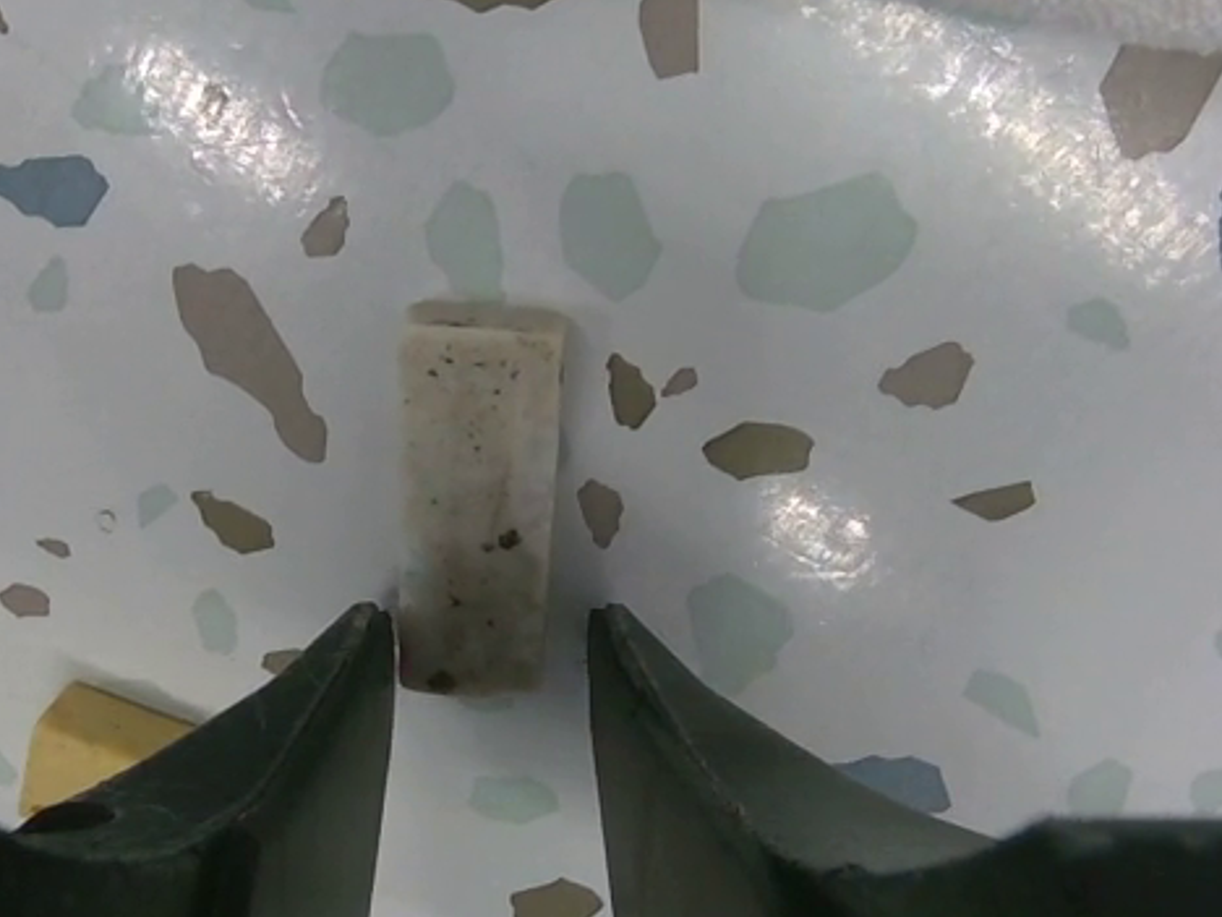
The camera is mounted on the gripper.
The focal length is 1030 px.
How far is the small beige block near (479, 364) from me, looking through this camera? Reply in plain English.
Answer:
Approximately 12.5 cm.
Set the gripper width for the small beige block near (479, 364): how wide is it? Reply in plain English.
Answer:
Around 1.9 cm across.
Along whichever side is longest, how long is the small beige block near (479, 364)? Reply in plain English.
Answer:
It comes to about 5.4 cm.
